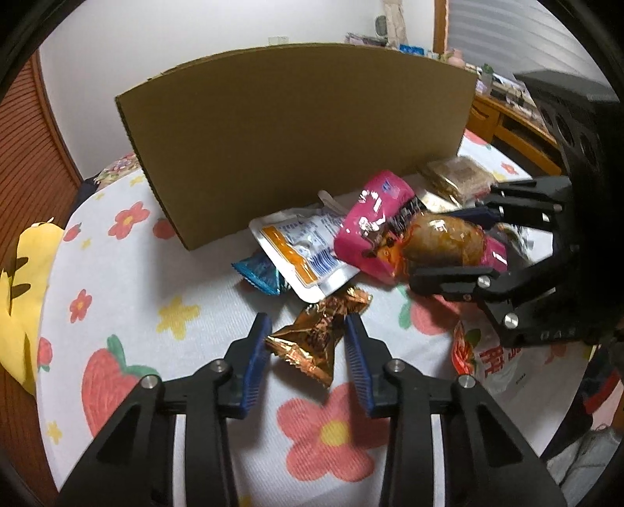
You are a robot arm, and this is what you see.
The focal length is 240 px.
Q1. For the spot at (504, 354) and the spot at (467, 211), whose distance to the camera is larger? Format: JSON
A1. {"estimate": "spot at (467, 211)"}

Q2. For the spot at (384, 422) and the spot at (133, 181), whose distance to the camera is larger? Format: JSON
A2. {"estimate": "spot at (133, 181)"}

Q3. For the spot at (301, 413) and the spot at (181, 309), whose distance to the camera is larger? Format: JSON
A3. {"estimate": "spot at (181, 309)"}

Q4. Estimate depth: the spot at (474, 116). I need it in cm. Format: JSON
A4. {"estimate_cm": 92.6}

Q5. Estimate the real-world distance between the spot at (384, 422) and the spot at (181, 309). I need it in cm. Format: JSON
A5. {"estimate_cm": 13.5}

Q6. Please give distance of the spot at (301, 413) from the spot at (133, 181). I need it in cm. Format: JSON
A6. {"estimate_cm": 32.7}

